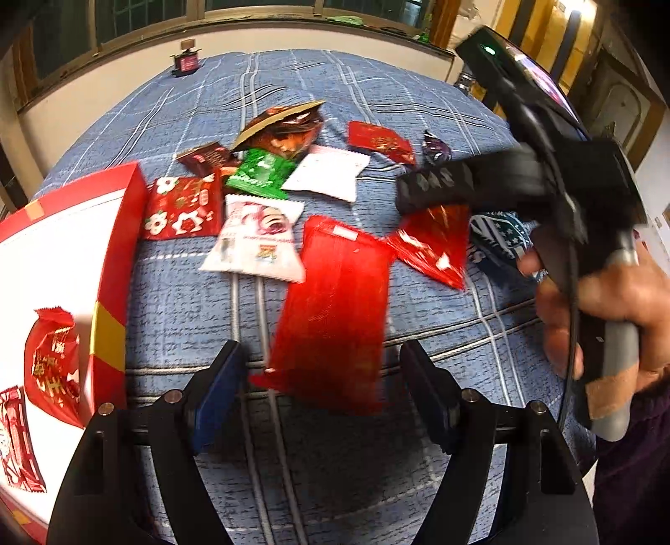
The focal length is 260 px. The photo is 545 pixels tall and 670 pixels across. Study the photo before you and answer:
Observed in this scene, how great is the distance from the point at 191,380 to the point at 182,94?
1.368ft

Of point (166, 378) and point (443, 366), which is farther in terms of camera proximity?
point (443, 366)

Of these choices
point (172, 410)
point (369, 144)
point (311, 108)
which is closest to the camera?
point (172, 410)

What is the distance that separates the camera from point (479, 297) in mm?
163

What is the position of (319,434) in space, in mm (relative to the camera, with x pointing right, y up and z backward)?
(-1, -76, -107)

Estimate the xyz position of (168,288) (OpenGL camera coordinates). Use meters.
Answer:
(-0.093, -0.008, -0.136)

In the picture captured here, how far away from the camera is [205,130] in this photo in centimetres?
23.4

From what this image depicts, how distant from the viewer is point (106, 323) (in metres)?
0.090

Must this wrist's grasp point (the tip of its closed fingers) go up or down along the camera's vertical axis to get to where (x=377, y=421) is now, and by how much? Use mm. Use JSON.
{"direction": "down", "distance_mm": 39}

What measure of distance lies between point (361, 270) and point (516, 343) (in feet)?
0.430

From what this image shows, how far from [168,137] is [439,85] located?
508 millimetres

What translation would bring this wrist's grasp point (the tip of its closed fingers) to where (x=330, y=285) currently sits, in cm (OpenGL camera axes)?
(0.4, 2.9, -1.1)

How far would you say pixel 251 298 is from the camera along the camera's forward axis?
0.463ft

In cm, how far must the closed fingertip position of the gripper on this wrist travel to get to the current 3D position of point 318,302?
2.1

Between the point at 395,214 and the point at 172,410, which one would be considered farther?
the point at 395,214

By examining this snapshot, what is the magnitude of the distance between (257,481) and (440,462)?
0.094 meters

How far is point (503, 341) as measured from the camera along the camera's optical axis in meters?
0.146

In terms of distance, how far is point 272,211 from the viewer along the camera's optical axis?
149mm

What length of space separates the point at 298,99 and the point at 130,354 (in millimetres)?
289

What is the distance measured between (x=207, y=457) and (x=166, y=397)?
5.0cm

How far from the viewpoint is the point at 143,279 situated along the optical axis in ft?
0.443

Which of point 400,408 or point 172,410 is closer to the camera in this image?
point 172,410

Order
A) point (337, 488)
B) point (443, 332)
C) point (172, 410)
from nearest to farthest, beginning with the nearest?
point (172, 410)
point (337, 488)
point (443, 332)

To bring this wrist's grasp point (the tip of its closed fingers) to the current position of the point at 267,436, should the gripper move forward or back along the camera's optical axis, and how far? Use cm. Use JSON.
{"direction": "back", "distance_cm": 2.7}

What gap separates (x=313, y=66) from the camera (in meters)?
0.339

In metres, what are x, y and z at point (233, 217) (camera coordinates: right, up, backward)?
(-0.053, 0.034, -0.144)

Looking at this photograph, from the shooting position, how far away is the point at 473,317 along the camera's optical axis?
0.153 m
